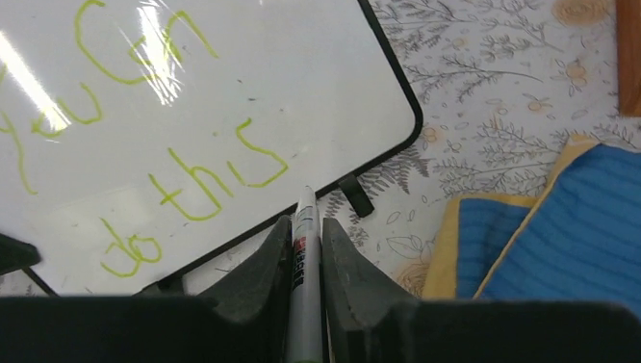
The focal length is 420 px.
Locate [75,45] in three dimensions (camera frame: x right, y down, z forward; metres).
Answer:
(-0.145, -0.080, 0.240)

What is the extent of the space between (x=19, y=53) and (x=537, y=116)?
0.344 metres

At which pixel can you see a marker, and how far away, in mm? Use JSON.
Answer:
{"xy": [304, 278], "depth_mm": 109}

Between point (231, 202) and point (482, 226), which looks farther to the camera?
point (231, 202)

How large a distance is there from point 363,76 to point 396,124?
0.039 meters

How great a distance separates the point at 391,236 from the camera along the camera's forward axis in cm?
29.7

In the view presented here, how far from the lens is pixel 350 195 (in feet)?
0.942

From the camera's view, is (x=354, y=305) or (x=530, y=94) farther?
(x=530, y=94)

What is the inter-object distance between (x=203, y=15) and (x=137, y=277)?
0.191 meters

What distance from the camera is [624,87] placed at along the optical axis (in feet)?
0.938

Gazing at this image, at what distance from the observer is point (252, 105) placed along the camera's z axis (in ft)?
0.862

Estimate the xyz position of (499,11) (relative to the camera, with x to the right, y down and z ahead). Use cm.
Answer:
(15.6, -14.8, 36.1)

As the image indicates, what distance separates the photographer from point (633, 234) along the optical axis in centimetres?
23.7

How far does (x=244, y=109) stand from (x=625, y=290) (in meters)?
0.239

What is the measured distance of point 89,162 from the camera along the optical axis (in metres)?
0.268

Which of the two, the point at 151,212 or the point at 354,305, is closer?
the point at 354,305

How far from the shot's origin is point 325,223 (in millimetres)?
141

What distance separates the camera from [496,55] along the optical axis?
1.119ft
